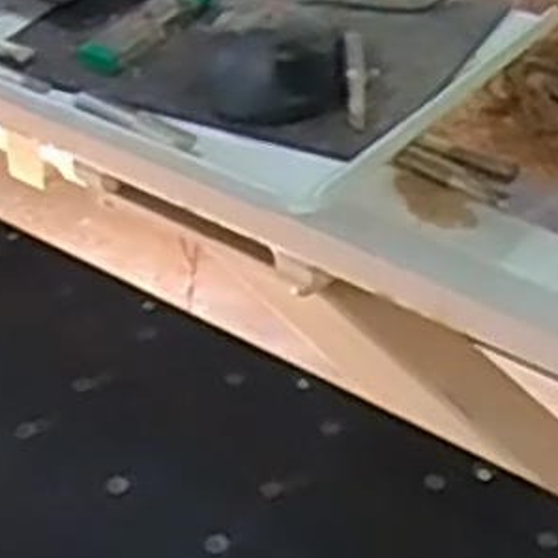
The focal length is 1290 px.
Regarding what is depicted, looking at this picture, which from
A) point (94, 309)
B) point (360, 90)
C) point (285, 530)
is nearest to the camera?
point (360, 90)

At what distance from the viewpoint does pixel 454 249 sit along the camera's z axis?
0.670 metres

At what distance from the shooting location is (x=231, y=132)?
1.899ft

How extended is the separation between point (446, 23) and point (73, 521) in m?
0.329

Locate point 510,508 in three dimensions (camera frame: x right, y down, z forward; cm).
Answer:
(12.6, 12.5, 70.4)

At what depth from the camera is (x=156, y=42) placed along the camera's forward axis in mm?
650

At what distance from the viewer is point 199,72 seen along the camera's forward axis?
60.9 cm

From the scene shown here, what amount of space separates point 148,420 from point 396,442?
147 mm

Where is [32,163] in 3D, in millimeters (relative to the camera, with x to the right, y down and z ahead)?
(-324, -153, 1729)

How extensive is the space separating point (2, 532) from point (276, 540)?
0.474ft

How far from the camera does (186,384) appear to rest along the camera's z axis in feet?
2.599

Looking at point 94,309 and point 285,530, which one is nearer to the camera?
point 285,530

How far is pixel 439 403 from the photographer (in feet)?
4.176

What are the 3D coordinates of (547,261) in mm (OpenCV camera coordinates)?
(137, -9, 651)

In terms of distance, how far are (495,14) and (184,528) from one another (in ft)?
1.044

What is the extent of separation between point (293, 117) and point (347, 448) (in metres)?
0.236

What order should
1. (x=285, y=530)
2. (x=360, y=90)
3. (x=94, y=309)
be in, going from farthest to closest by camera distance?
(x=94, y=309)
(x=285, y=530)
(x=360, y=90)

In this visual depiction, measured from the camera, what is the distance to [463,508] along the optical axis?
70.4 cm

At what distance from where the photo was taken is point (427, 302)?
109.9cm

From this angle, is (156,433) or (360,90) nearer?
(360,90)

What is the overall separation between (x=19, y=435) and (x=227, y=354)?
13.5 centimetres

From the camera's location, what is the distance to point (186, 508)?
711 millimetres
